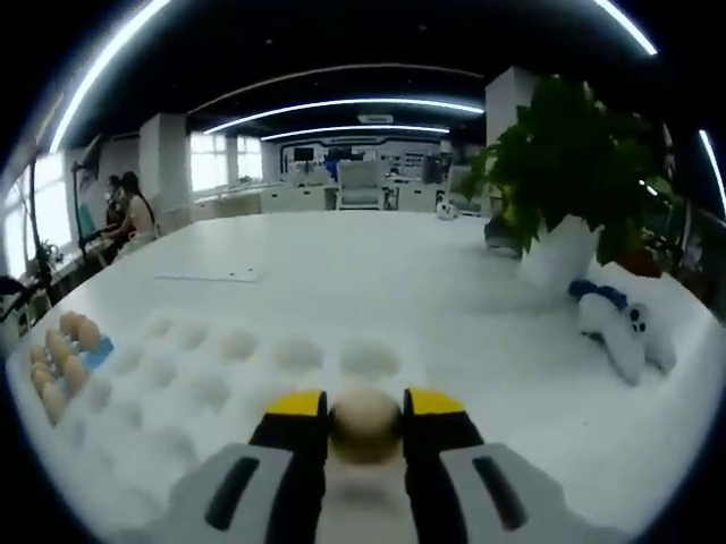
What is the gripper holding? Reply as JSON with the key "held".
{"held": "egg"}
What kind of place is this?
An indoor office
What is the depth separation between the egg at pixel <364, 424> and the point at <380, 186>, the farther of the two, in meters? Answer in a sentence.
The point at <380, 186> is 2.166 m farther back.
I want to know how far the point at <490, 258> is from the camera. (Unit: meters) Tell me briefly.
Maybe 0.411 m.
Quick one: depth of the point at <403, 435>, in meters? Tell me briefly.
0.086 m.
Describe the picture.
A fisheye view shows a gripper over a white table with eggs, a white tray with hollows, a potted plant and a white plush-like toy, in an office with people in the background.
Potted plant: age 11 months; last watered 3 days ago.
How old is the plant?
11 months
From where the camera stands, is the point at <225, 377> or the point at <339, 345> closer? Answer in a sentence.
I'd say the point at <225, 377>.
